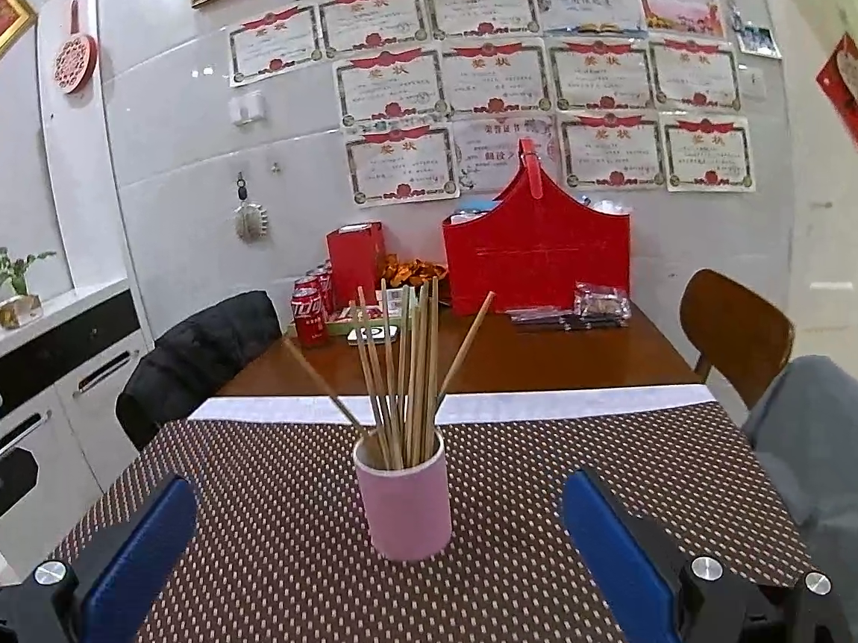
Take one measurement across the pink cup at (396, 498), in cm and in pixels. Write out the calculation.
Real size ≈ 7.6 cm
Edges: (362, 502), (448, 493)
Size in pixels = √((448 − 362)² + (502 − 493)²) = 86 px
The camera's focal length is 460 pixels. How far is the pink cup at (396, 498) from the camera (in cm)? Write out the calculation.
Distance = focal length × real size / size in pixels = 460 × 7.6 / 86 = 40.7 cm
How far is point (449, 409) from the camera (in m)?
0.642
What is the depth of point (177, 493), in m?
0.105
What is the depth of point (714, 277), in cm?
80.7
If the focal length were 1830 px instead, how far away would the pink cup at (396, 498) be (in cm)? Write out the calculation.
Distance = focal length × real size / size in pixels = 1830 × 7.6 / 86 = 161.7 cm
